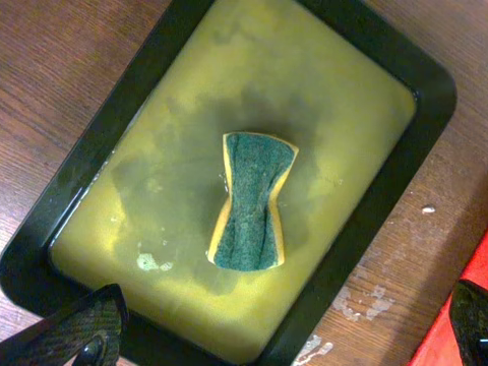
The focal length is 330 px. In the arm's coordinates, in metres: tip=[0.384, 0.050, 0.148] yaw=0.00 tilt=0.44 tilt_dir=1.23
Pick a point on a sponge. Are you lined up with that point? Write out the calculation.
Sponge: at (245, 249)
Spot straight below the gripper: (259, 225)
Offset right in the picture ≈ -0.010 m
Offset up in the picture ≈ -0.016 m
Picture right, in the arm's axes = (cos(yaw), sin(yaw)) = (cos(0.00), sin(0.00)) = (1.000, 0.000)
Picture up, in the arm's axes = (-sin(yaw), cos(yaw)) = (0.000, 1.000)
Move = offset right × picture right + offset up × picture up = -0.010 × (1.000, 0.000) + (-0.016) × (0.000, 1.000) = (-0.010, -0.016) m
New position = tip + move = (0.384, 0.050) + (-0.010, -0.016) = (0.374, 0.034) m
Distance to move = √((-0.010)² + (-0.016)²) = 0.019 m
Lined up (within 0.02 m)? 0.019 < 0.02, so yes
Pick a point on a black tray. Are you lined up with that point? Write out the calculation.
Black tray: at (36, 288)
Spot straight below the gripper: (259, 225)
Offset right in the picture ≈ -0.140 m
Offset up in the picture ≈ -0.038 m
Picture right, in the arm's axes = (cos(yaw), sin(yaw)) = (cos(0.00), sin(0.00)) = (1.000, 0.000)
Picture up, in the arm's axes = (-sin(yaw), cos(yaw)) = (0.000, 1.000)
Move = offset right × picture right + offset up × picture up = -0.140 × (1.000, 0.000) + (-0.038) × (0.000, 1.000) = (-0.140, -0.038) m
New position = tip + move = (0.384, 0.050) + (-0.140, -0.038) = (0.244, 0.012) m
Distance to move = √((-0.140)² + (-0.038)²) = 0.145 m
Lined up (within 0.02 m)? 0.145 ≥ 0.02, so no
